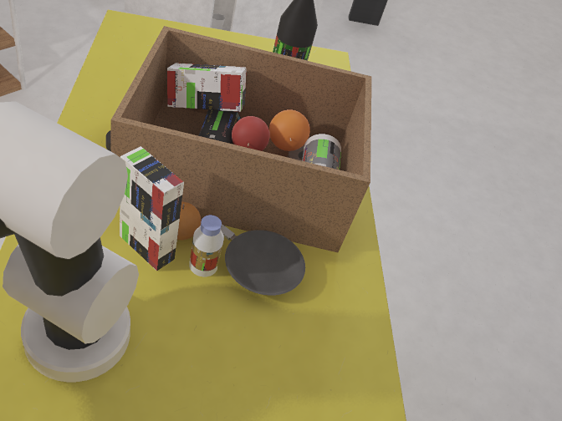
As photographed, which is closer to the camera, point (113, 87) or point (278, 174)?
point (278, 174)

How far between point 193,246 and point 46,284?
10.84 inches

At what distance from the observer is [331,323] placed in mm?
869

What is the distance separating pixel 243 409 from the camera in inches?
29.30

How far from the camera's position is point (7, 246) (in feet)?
2.736

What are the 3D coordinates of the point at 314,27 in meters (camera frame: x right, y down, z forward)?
(0.064, -0.360, 1.107)

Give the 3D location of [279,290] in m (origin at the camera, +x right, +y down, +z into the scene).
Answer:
(-0.002, 0.124, 0.876)

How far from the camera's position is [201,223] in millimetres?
814

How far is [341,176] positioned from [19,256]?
462 mm

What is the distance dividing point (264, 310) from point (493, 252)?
4.999 ft

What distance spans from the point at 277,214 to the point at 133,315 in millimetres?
281

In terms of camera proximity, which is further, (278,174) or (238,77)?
(238,77)

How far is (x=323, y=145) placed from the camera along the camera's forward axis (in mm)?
1019

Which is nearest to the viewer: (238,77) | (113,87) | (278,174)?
(278,174)

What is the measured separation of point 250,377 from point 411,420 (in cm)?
98.7

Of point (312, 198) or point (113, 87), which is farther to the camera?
point (113, 87)

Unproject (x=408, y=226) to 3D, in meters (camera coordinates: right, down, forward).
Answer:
(0.478, 0.061, 2.143)

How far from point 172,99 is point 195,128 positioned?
0.352 feet

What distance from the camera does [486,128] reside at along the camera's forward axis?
8.936ft

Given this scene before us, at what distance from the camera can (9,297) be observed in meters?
0.778

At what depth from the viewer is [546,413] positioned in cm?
171.5

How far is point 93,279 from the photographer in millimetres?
617

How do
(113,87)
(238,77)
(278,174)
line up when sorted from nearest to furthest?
(278,174), (238,77), (113,87)
